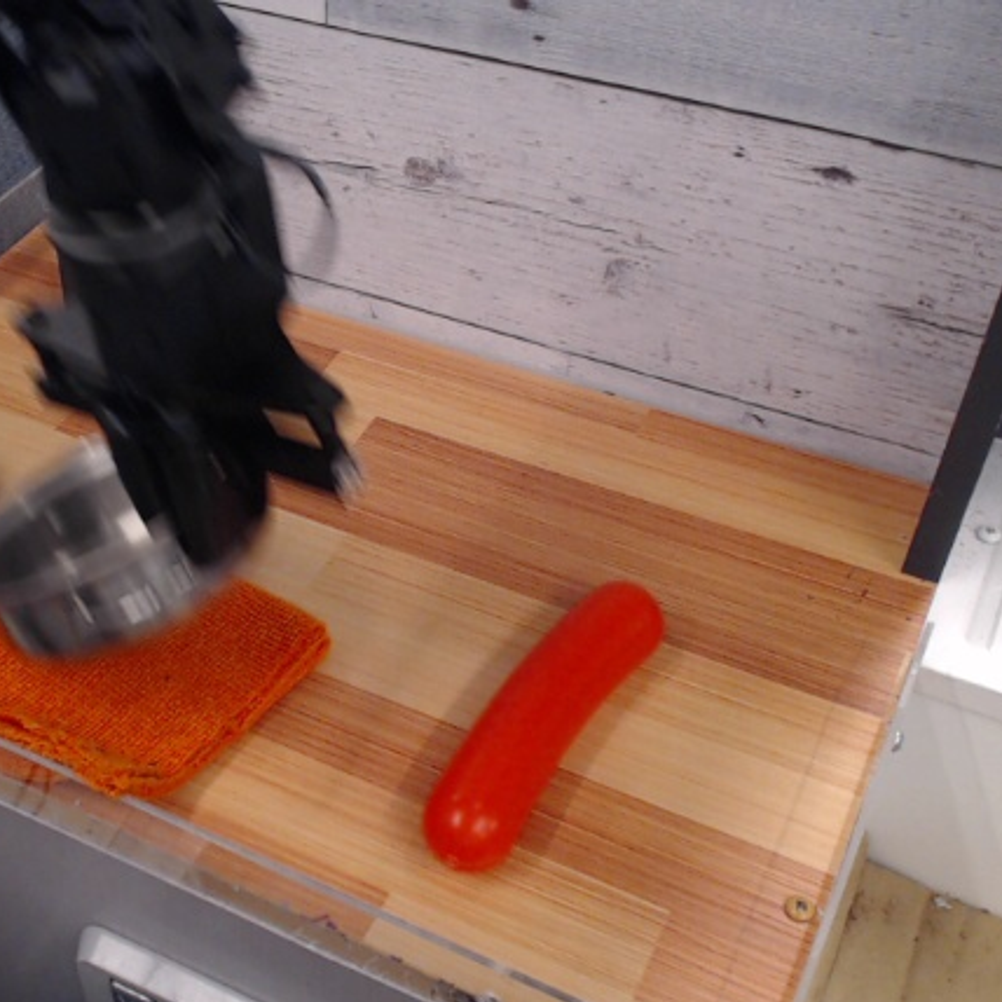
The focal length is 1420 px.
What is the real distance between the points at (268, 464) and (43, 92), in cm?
10.5
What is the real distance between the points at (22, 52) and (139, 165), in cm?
3.8
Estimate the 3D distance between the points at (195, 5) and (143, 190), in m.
0.04
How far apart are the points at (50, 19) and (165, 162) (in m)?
0.05
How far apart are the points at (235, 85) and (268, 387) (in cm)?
6.9
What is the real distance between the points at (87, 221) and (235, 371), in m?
0.05
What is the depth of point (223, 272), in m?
0.34
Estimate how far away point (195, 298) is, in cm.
33.7
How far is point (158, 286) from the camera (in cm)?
32.5
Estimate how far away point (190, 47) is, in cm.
30.0
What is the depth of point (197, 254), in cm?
33.2
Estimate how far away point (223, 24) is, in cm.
31.3
